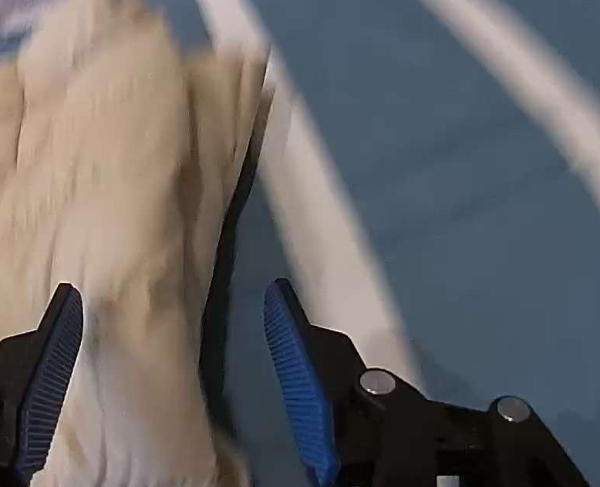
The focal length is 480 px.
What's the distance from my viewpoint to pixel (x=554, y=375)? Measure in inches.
5.8 inches
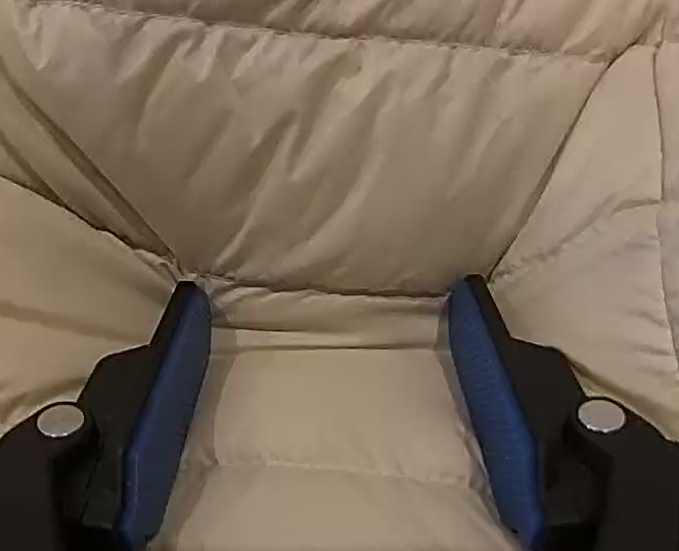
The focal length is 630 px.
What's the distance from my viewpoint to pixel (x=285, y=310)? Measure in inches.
4.9 inches
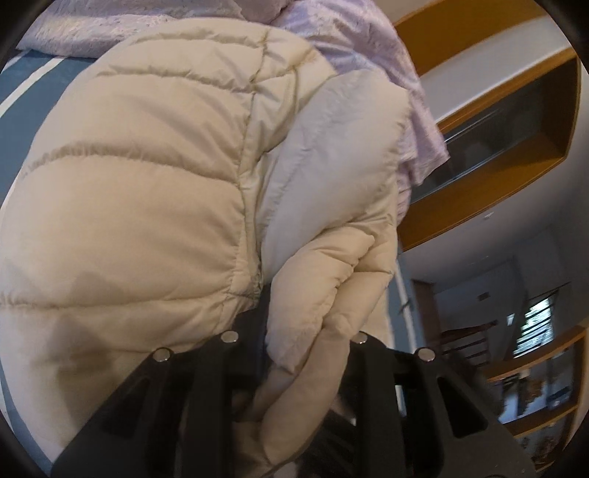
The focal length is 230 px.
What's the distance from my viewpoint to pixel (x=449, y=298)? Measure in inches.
141.7 inches
